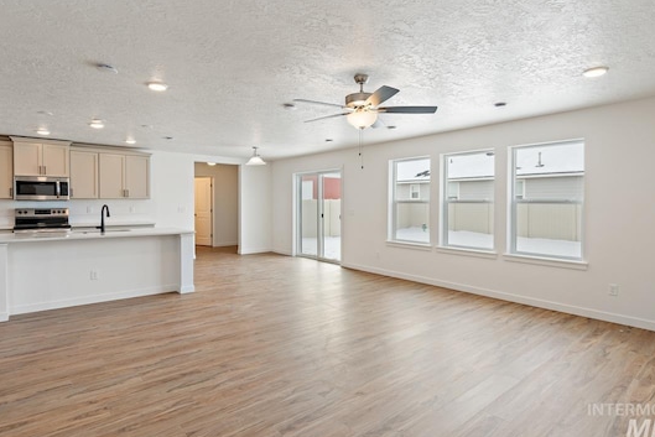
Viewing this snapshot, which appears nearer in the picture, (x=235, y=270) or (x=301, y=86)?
(x=301, y=86)

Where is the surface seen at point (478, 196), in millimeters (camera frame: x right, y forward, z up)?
(2321, 5712, 346)

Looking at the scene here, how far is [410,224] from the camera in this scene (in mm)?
6797

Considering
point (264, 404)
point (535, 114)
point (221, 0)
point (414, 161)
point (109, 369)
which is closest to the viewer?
point (221, 0)

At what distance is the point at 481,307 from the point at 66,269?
536 cm

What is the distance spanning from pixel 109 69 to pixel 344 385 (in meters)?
3.25

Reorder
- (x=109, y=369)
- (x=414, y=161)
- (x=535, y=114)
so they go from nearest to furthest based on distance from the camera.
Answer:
(x=109, y=369), (x=535, y=114), (x=414, y=161)

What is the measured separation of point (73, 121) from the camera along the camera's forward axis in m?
5.33

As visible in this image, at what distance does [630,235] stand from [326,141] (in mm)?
4690

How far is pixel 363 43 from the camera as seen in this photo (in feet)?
8.81

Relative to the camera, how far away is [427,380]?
2.91 m

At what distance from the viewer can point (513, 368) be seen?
3105mm

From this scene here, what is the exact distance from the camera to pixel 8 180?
649 cm

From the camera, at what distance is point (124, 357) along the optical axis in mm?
3352

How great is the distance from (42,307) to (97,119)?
252 cm

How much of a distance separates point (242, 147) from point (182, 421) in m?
6.04

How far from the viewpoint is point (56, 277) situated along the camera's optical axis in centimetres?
482

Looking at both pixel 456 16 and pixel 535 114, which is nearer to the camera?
pixel 456 16

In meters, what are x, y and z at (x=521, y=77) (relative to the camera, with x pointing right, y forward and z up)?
(1.77, 3.36, 1.29)

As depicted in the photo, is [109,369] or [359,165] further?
[359,165]

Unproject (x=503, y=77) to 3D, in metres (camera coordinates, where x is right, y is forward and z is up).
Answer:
(1.61, 3.37, 1.29)

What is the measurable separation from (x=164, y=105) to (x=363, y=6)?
10.3 feet

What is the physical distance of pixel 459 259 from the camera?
583 centimetres
